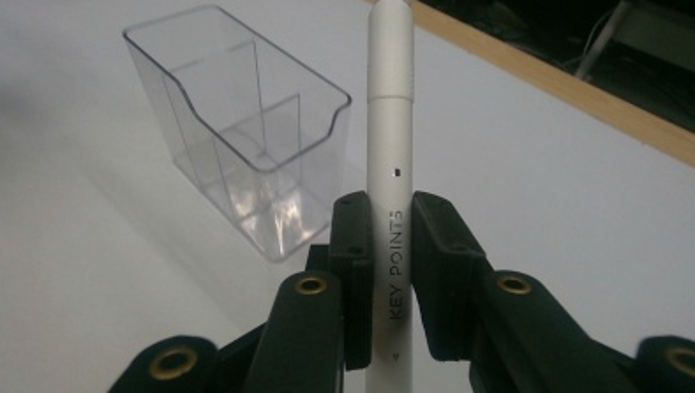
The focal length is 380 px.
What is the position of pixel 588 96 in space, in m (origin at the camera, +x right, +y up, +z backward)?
(0.281, 0.117, -0.444)

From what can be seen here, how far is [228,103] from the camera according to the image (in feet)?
0.925

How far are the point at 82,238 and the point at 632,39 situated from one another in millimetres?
1849

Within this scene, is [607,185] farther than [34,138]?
Yes

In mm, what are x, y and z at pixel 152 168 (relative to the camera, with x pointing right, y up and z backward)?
(-147, 21, -289)

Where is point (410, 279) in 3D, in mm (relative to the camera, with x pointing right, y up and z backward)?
(14, -19, -87)

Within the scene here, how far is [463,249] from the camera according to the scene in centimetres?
7.0

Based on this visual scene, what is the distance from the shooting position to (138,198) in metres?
0.269

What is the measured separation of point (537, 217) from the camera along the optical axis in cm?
29.7

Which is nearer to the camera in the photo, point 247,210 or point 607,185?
point 247,210

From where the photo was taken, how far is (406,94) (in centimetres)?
8.4

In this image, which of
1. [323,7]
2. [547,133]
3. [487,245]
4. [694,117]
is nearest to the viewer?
[487,245]

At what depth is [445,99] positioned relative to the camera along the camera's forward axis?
1.267 ft

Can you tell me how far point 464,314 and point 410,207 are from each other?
2.6 centimetres

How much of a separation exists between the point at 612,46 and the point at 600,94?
1.437 metres

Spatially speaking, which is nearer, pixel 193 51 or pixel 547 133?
pixel 193 51

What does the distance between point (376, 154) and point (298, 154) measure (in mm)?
109

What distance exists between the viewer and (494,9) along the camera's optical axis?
2.076 metres

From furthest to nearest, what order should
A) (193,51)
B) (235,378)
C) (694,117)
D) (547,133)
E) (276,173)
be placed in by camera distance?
(694,117) > (547,133) > (193,51) > (276,173) > (235,378)

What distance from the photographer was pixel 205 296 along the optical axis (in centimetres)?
22.8

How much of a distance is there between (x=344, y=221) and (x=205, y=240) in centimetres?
19.6

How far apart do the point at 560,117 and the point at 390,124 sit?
0.373 meters

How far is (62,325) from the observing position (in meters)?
0.209
